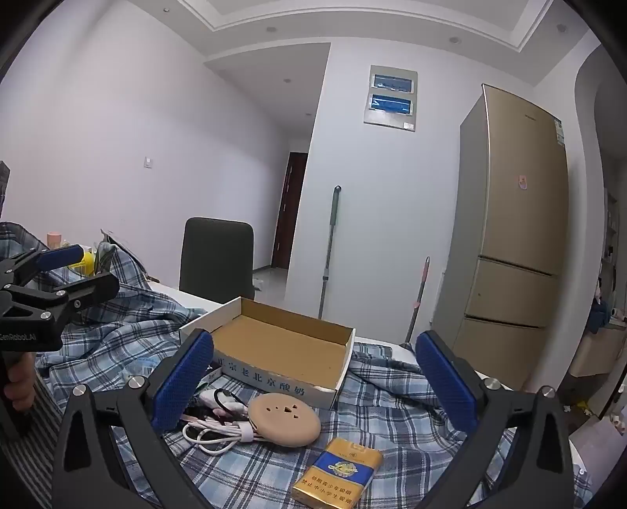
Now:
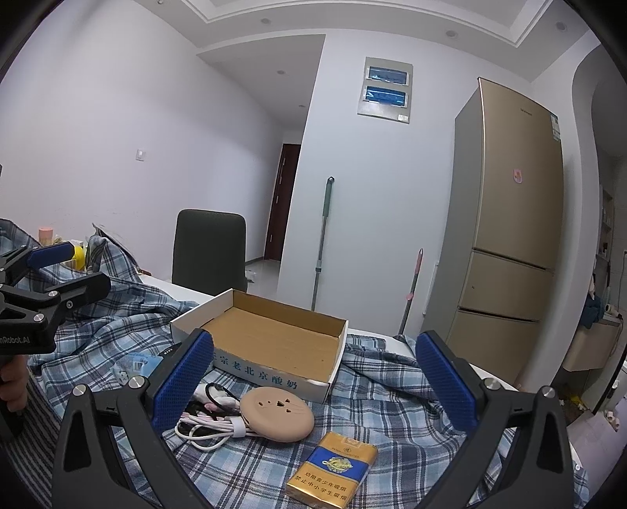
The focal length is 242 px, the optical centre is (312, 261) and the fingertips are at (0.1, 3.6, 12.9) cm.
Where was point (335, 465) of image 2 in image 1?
[341, 470]
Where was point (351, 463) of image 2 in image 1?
[357, 467]
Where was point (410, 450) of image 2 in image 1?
[415, 456]
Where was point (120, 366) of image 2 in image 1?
[129, 371]
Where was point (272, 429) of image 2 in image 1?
[279, 434]
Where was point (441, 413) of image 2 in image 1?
[446, 420]
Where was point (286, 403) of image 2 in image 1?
[293, 409]
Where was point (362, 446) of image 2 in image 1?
[367, 451]
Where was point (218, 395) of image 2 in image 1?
[226, 401]
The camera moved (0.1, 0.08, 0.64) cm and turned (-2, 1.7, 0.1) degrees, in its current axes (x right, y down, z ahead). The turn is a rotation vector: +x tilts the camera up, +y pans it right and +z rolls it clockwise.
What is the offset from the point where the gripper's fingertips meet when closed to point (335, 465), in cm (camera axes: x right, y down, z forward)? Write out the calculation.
In image 1: (341, 470)
Lens distortion: too large to triangulate
Estimated depth ≈ 15.8 cm
Right of the camera ≈ 2.1 cm
Down from the camera ≈ 18.4 cm
From the fingertips = (right, down, depth) - fingertips = (2.1, 18.4, 15.8) - (0.1, 3.6, 12.9) = (2.0, 14.8, 2.9) cm
Is that point where the fingertips would close? no
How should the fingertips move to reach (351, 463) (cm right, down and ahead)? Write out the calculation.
In image 1: (357, 467)
Lens distortion: too large to triangulate
Estimated depth ≈ 16.0 cm
Right of the camera ≈ 3.6 cm
Down from the camera ≈ 18.4 cm
From the fingertips = (right, down, depth) - fingertips = (3.6, 18.4, 16.0) - (0.1, 3.6, 12.9) = (3.5, 14.8, 3.1) cm
Is that point where the fingertips would close? no
